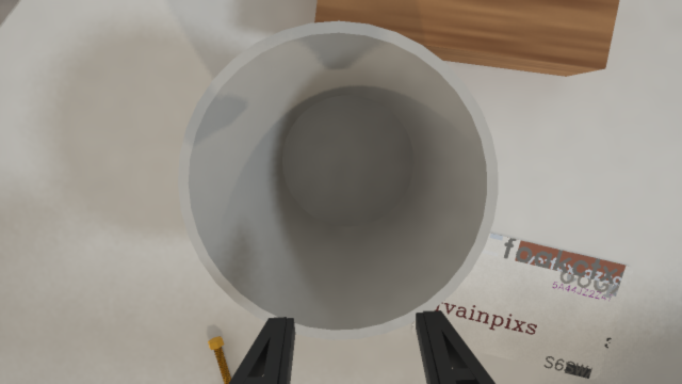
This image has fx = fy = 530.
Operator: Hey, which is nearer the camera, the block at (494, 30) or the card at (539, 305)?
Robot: block
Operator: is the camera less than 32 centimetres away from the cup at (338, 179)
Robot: Yes
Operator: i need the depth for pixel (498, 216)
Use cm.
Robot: 22.9
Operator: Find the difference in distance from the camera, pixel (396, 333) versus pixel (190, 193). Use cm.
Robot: 9.0
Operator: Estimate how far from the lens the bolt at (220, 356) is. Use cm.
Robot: 24.1
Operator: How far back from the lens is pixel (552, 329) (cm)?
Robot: 23.5
